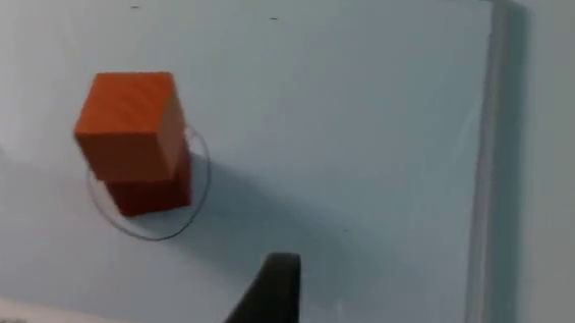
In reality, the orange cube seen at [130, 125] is 7 centimetres wide.
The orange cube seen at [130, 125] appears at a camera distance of 37 centimetres.
